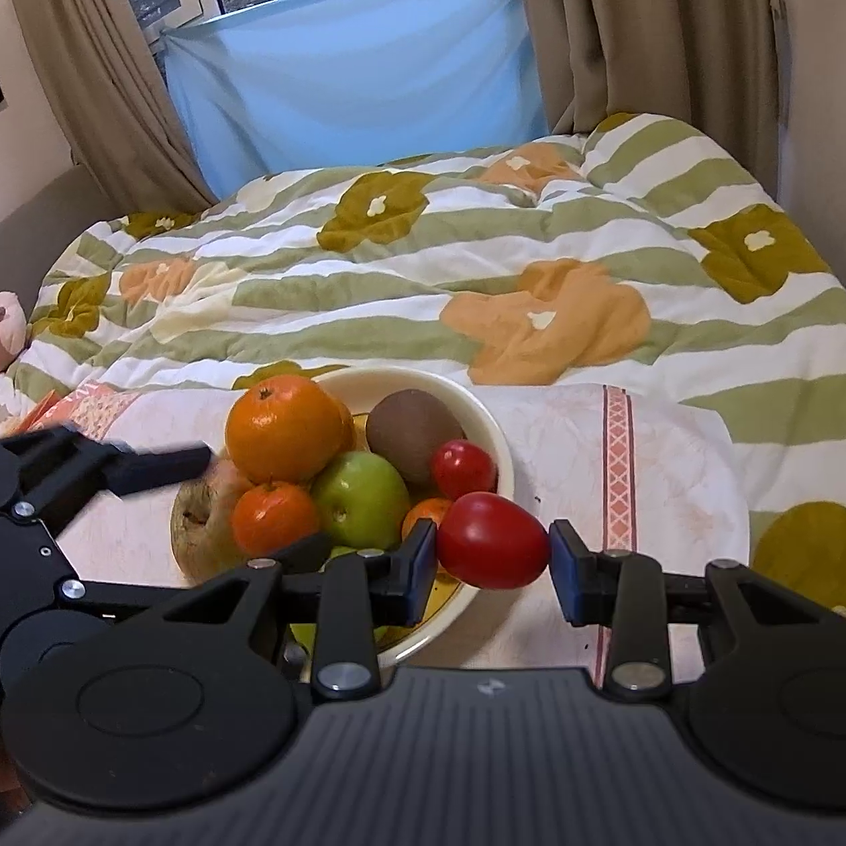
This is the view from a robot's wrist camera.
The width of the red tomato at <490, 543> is 3.1cm.
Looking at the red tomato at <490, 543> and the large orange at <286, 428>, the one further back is the large orange.
